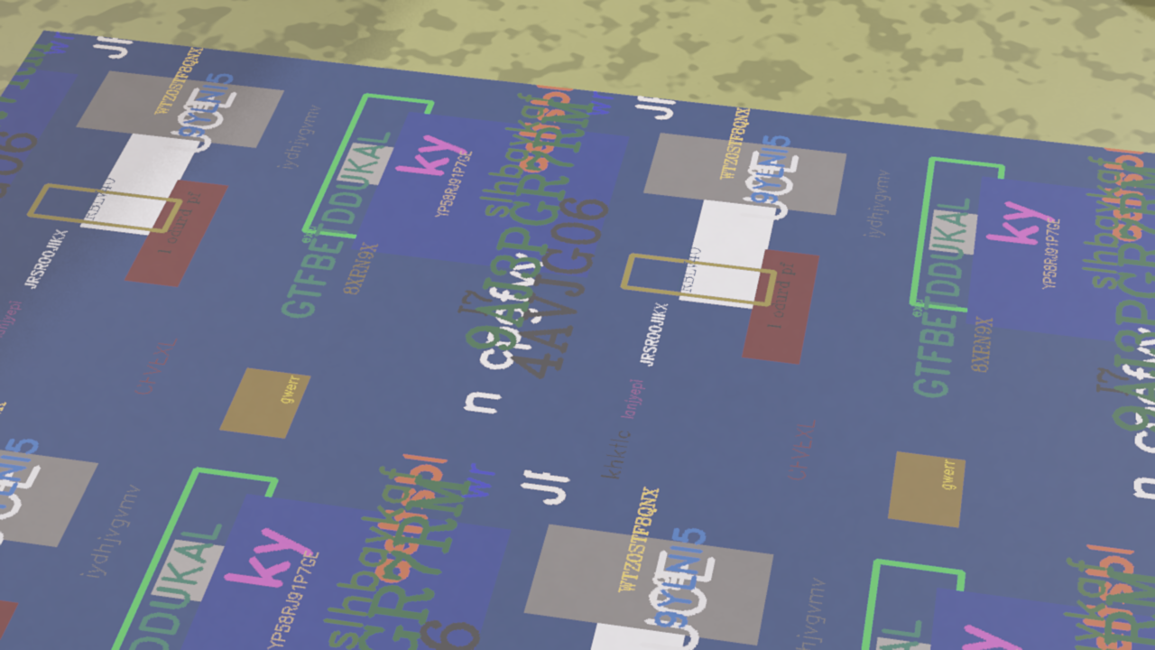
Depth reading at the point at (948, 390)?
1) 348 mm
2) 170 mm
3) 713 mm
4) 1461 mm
1
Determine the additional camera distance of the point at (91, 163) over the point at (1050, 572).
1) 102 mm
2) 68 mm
2
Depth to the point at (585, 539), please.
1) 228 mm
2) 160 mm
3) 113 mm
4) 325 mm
4
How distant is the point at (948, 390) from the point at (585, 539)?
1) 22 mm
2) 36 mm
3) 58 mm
3
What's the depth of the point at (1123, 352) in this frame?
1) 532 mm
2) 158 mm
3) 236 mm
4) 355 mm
4
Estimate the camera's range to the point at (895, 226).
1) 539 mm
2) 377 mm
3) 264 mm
2
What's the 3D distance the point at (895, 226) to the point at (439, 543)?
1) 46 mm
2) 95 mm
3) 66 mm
2
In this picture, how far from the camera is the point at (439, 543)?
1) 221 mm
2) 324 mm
2
